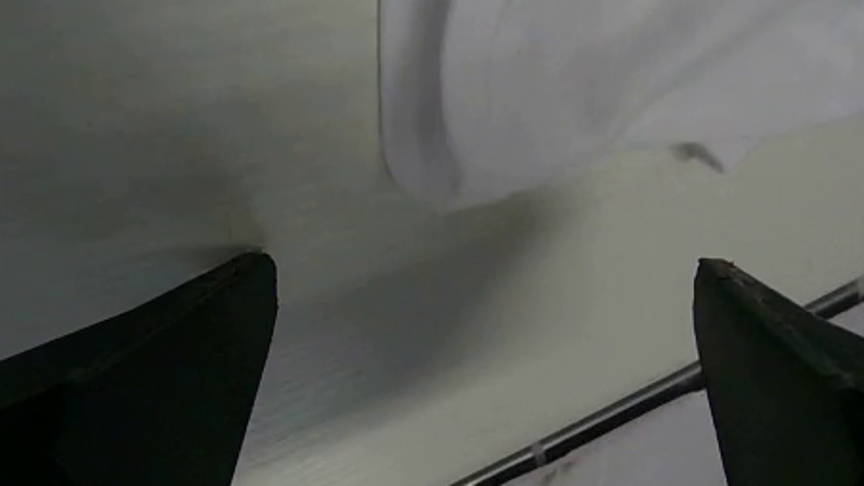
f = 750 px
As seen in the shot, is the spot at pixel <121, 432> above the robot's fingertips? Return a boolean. false
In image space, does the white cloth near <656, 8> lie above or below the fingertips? above
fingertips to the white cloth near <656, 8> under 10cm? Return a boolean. true
